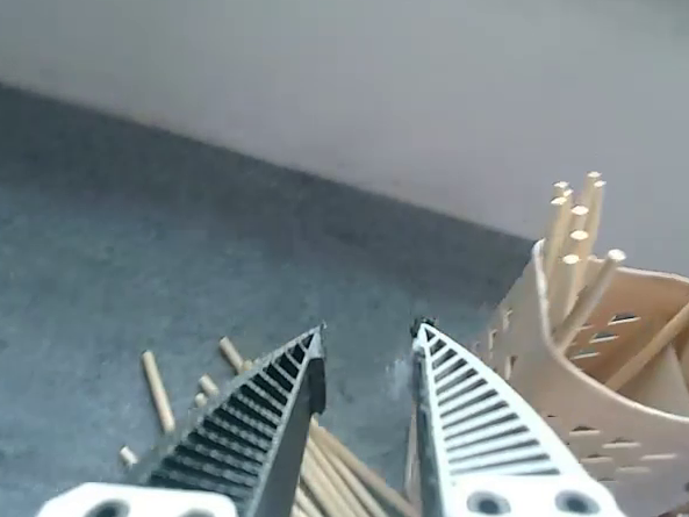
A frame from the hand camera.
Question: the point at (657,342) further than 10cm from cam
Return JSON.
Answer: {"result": true}

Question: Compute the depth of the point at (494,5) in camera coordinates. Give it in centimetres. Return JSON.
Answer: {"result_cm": 36.4}

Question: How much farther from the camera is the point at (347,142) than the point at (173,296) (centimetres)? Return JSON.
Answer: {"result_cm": 9.2}

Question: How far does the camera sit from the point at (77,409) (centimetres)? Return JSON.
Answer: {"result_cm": 28.7}

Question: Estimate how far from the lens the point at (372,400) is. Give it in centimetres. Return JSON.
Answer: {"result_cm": 33.6}

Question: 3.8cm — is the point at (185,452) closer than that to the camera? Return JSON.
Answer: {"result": false}

